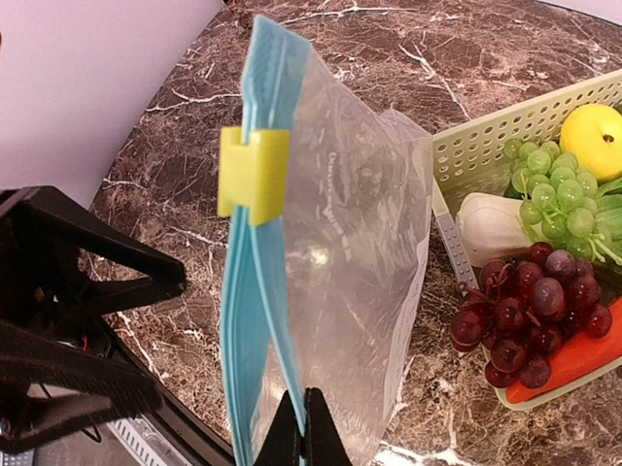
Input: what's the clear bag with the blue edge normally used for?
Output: storing food or small items
Input: Quick check: how far is the pale green lattice basket @ (487, 146) from the yellow slider @ (255, 175) (inches)?
Output: 10.8 in.
Input: Is the pale green lattice basket @ (487, 146) nearer the camera than the yellow slider @ (255, 175), or is it the reverse?
Output: The yellow slider.
Input: Does point (113, 49) appear closer to the camera than point (206, 355) in this picture? Answer yes or no.
Output: No.
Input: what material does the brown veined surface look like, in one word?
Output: marble
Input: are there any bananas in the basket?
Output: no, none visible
